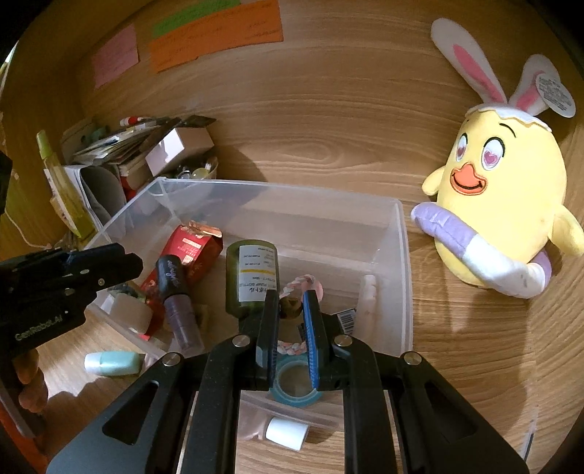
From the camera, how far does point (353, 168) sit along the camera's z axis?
0.898 ft

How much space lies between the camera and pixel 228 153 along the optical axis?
306 millimetres

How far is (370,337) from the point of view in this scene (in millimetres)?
138

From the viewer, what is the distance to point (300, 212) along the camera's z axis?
0.200 metres

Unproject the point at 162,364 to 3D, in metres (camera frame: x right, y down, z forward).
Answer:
(-0.043, 0.042, 0.061)

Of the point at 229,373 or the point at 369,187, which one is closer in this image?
the point at 229,373

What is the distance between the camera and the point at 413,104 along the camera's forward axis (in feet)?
0.628

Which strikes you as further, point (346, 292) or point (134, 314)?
point (346, 292)

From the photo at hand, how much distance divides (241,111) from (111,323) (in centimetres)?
27.6

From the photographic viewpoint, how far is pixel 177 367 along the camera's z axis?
6.1cm

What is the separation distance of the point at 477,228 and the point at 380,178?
16.5 centimetres

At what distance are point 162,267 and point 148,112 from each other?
29.1 cm

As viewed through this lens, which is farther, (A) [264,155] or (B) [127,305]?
(A) [264,155]

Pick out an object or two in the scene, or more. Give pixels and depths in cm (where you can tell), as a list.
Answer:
- blue tape roll (294, 400): 11.5 cm
- yellow chick plush (503, 204)
- green bottle (252, 276): 15.1 cm
- braided pink-and-white cord (302, 282)
- mint-coloured tube (111, 362): 13.3 cm

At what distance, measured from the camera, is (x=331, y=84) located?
8.19 inches

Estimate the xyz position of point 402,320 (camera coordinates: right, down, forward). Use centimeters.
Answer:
(5.5, 3.8, 9.4)

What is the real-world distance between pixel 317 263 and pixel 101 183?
0.298 m

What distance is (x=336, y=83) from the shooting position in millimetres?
206
